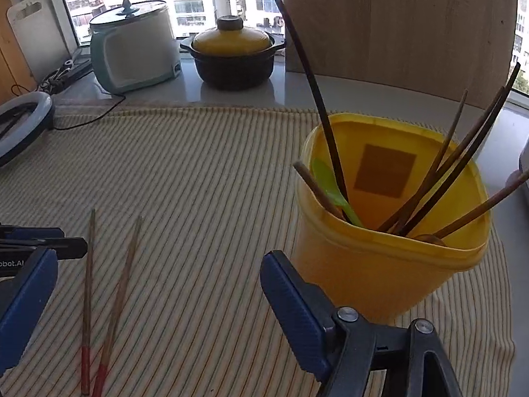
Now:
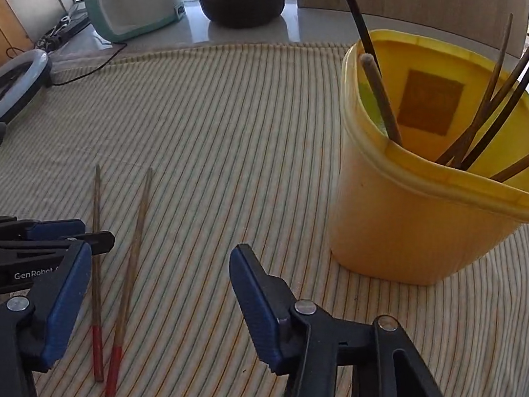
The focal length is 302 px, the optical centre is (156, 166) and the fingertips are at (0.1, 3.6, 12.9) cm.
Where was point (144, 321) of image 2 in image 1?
[128, 344]
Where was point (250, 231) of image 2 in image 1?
[223, 275]
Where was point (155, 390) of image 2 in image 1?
out of view
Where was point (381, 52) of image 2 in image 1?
[340, 131]
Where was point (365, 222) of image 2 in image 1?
[314, 269]
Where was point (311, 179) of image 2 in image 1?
[279, 233]
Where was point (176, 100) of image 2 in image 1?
[166, 156]
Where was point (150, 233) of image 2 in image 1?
[136, 272]
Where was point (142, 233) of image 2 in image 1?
[130, 271]
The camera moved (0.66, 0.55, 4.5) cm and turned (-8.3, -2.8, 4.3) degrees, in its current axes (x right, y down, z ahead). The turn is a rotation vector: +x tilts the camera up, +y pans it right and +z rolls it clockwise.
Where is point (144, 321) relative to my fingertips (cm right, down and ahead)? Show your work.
Same point in image 1: (128, 344)
Lens distortion: too large to triangulate
Depth ≈ 21.0 cm
Right of the camera ≈ -0.9 cm
Down from the camera ≈ 11.9 cm
Offset = (right, down, depth) - fingertips = (-0.9, 11.9, 21.0) - (0.1, 3.6, 12.9) = (-1.0, 8.3, 8.1) cm
Would the fingertips close on that exact spot? no
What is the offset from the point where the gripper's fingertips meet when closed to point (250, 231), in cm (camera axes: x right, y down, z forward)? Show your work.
Same point in image 1: (223, 275)
Lens distortion: small
Corrected for the turn = (223, 275) rotated by (8.3, 2.8, -4.3) degrees = (242, 223)
Shift in x = 242 - 250 = -8 px, too small to triangulate
Depth ≈ 23.2 cm
Right of the camera ≈ 7.6 cm
Down from the camera ≈ 5.3 cm
Offset = (right, down, depth) - fingertips = (7.6, 5.3, 23.2) - (0.1, 3.6, 12.9) = (7.5, 1.7, 10.3) cm
Would the fingertips close on that exact spot? no
